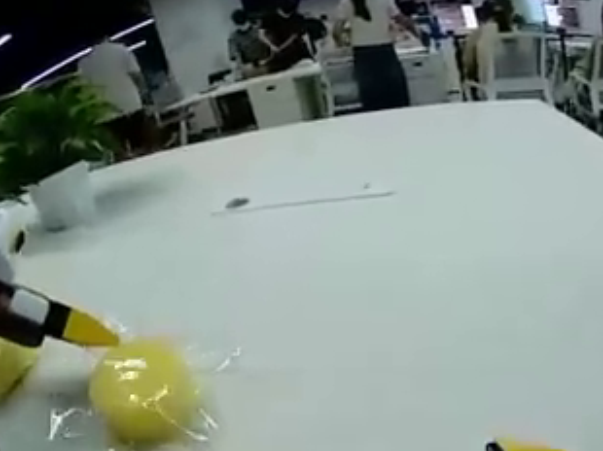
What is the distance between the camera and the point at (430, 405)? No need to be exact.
From where the picture was taken, the point at (430, 405) is about 0.24 m away.

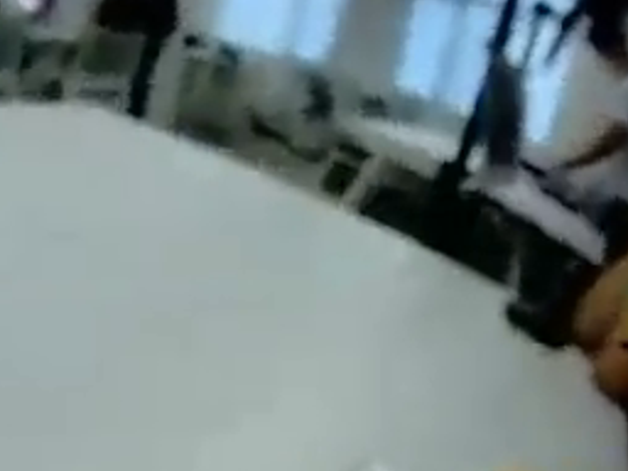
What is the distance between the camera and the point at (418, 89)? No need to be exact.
From where the picture was taken, the point at (418, 89) is about 4.25 m away.

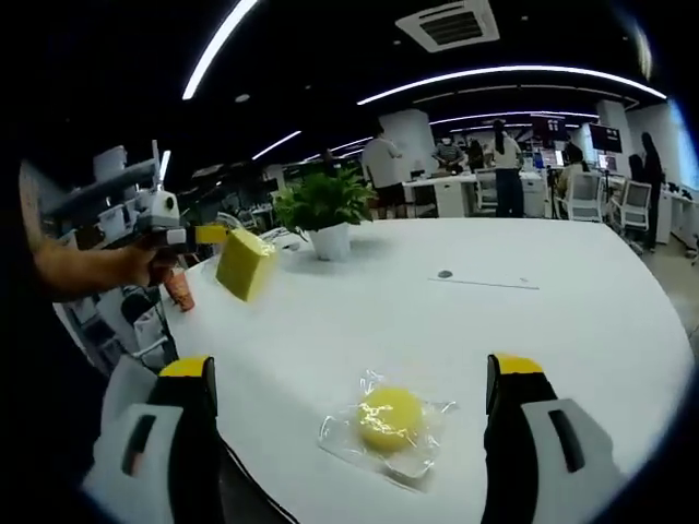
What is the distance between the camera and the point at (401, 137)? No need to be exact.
From where the picture was taken, the point at (401, 137) is about 4.86 m away.

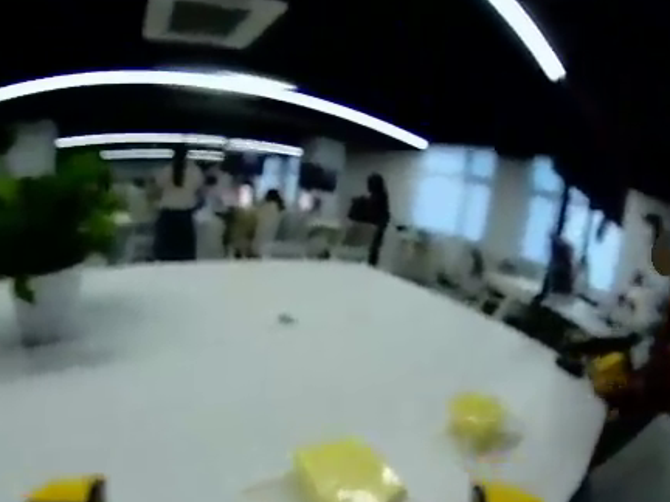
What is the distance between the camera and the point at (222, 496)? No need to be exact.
From where the picture was taken, the point at (222, 496) is about 0.21 m away.

